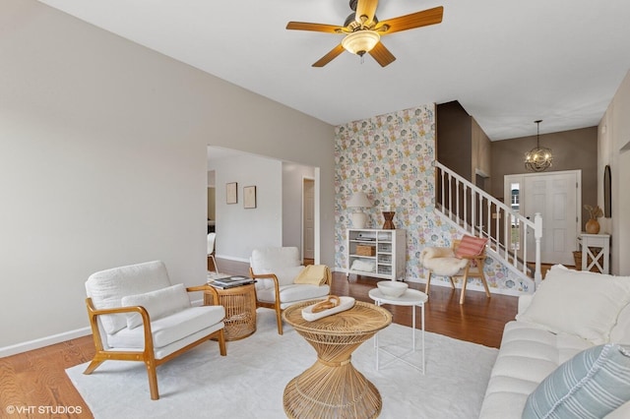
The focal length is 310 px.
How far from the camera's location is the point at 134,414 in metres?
1.81

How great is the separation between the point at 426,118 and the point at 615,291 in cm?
385

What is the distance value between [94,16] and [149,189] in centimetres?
165

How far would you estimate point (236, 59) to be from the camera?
362cm

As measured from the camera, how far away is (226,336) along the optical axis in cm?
287

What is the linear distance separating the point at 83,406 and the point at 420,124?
5258 mm

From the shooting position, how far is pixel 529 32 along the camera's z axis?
304 cm

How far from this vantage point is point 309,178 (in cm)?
781

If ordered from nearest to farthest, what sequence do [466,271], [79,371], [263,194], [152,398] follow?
[152,398]
[79,371]
[466,271]
[263,194]

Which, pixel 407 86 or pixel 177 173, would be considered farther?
pixel 407 86

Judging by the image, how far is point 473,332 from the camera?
3.05 metres

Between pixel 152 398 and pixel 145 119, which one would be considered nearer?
pixel 152 398

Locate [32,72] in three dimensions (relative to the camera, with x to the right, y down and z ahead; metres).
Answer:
(-2.39, -1.16, 2.66)

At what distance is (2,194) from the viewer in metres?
2.50

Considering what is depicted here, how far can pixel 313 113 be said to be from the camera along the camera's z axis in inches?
219

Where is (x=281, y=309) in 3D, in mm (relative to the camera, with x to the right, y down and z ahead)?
(-332, 977, 3076)

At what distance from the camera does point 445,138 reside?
6082 millimetres

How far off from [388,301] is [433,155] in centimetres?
344

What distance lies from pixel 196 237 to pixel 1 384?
6.67 feet

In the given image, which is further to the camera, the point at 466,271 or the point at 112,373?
the point at 466,271

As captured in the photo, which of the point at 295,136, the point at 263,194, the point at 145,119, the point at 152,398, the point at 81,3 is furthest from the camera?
the point at 263,194

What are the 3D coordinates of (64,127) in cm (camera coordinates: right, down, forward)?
(-225, -74, 283)

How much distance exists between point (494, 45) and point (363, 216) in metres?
3.15
